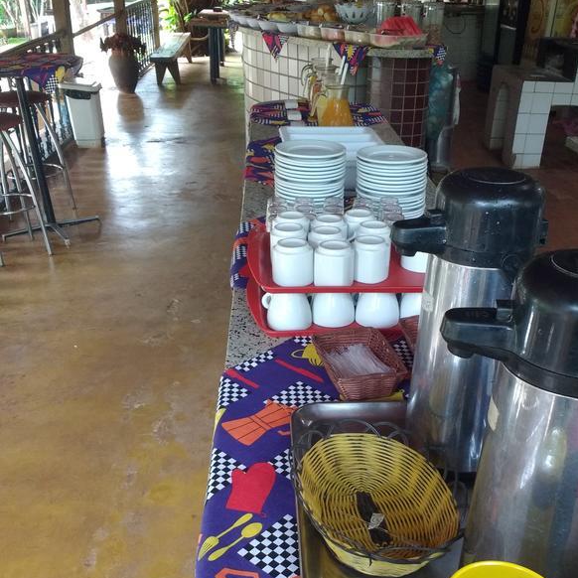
* **sensor-to-small wicker basket @ <376, 503> distance (centimetres):** 103.6
* **depth of the red plastic tray @ <268, 284> (centimetres):** 145.3
* **direct distance the small wicker basket @ <376, 503>–the red plastic tray @ <268, 284> (centimetres):** 52.6
* **the stainless steel thermos @ <463, 278> depth (centimetres):** 105.5
* **the black thermos lid @ <479, 218> observed depth (centimetres):** 101.5
* **the spot at <334, 473> distance from viewpoint (centimetres):** 105.6
* **the spot at <421, 404> distance from lens (centimetres):** 112.2
* **3D distance between the spot at <442, 275> and the black thermos lid @ <479, 218> (centimetres):** 8.8
